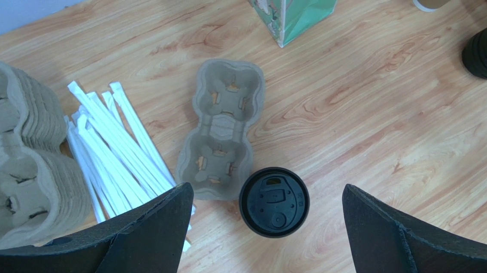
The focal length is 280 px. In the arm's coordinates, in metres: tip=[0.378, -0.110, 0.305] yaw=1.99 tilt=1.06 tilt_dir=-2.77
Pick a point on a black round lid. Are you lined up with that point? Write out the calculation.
Black round lid: at (275, 202)
Going straight down, the gripper lands at: (253, 200)
Offset right in the picture ≈ 0.026 m
Offset up in the picture ≈ -0.002 m
Picture right, in the arm's axes = (cos(yaw), sin(yaw)) = (cos(1.99), sin(1.99)) = (-0.407, 0.913)
Picture up, in the arm's axes = (-sin(yaw), cos(yaw)) = (-0.913, -0.407)
Move = offset right * picture right + offset up * picture up = 0.026 * (-0.407, 0.913) + (-0.002) * (-0.913, -0.407) = (-0.009, 0.025) m
Target = tip + move = (0.378, -0.110) + (-0.009, 0.025) = (0.369, -0.085) m
Length of the move = sqrt((-0.009)^2 + 0.025^2) = 0.027 m
Lined up (within 0.02 m)? 0.027 >= 0.02, so no
